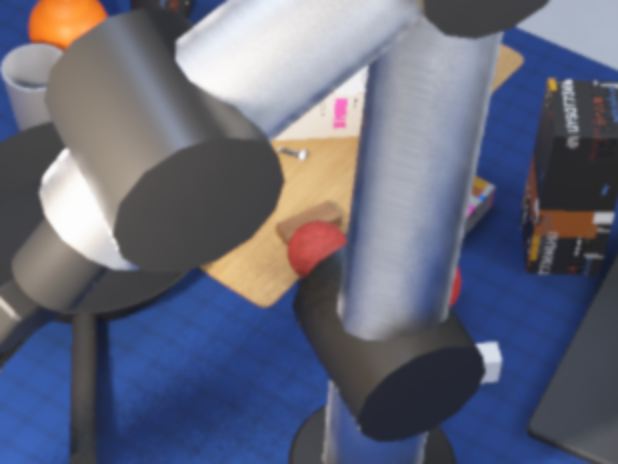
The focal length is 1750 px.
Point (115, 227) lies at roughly 0.96 metres from the camera.
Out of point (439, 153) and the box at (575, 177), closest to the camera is point (439, 153).
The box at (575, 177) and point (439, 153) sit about 0.44 metres from each other.
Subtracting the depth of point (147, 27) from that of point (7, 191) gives 0.64 metres.
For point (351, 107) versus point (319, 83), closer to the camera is point (319, 83).
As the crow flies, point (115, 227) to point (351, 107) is 0.75 metres.
